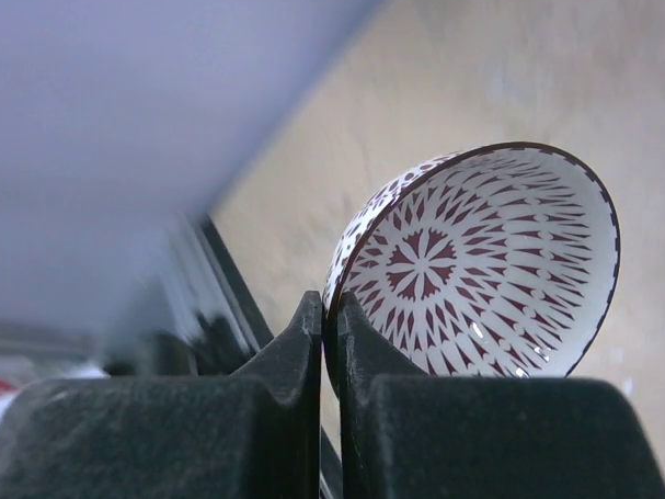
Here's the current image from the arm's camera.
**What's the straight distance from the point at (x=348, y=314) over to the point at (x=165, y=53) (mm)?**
497mm

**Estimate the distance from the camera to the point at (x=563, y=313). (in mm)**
174mm

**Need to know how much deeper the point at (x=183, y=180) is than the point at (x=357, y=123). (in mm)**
92mm

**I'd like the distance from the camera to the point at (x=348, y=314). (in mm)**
117mm

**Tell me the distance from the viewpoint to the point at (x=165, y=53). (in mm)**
500mm

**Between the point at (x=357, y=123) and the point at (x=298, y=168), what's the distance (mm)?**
97mm

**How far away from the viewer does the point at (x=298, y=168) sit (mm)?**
566mm

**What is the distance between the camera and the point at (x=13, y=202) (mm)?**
525mm

